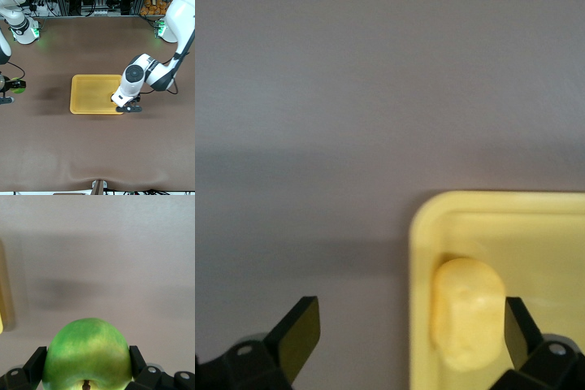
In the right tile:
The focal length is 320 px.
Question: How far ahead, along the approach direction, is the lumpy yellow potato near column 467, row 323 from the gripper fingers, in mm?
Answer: 67

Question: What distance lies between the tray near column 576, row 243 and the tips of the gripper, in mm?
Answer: 162

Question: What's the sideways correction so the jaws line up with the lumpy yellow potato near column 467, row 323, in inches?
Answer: 1.4 to the right

